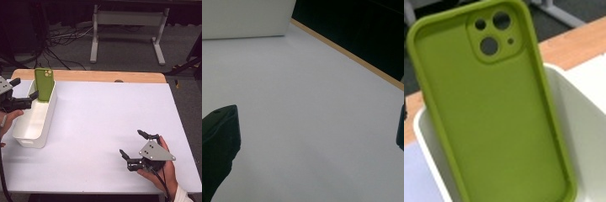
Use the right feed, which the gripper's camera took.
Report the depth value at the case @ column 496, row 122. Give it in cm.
23.0 centimetres
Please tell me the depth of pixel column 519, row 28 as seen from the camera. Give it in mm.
226 millimetres
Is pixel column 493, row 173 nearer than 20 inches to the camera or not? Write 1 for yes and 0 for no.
1
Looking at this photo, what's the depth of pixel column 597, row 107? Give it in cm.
19.8 centimetres
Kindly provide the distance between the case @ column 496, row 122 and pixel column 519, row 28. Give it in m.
0.063 metres
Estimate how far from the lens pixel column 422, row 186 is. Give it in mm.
296 millimetres
